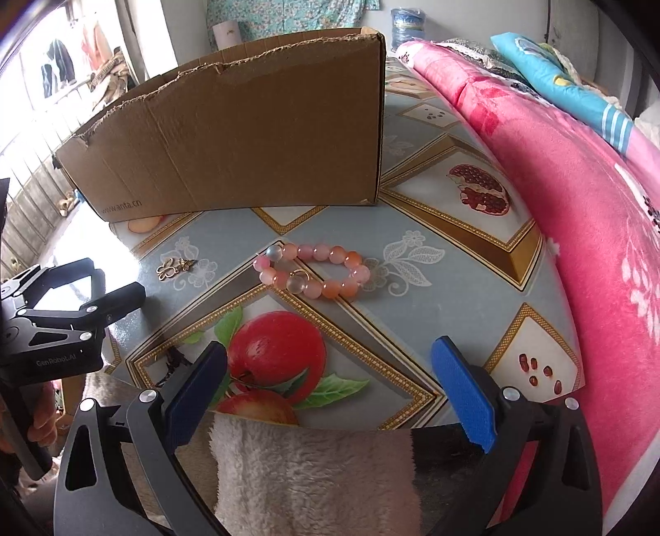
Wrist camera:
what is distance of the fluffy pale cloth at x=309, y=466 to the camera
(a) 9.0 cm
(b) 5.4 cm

a

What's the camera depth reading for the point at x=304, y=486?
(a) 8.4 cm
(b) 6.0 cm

a

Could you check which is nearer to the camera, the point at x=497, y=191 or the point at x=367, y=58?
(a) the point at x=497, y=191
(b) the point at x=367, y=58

b

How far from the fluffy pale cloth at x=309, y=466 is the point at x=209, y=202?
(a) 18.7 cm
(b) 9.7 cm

a

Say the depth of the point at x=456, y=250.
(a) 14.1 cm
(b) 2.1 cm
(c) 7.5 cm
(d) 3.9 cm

a

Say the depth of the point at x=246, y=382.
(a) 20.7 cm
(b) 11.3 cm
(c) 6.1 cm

b

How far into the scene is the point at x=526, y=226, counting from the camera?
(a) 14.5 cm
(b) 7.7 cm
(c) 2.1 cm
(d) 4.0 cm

a

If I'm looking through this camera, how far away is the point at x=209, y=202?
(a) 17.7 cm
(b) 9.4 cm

a

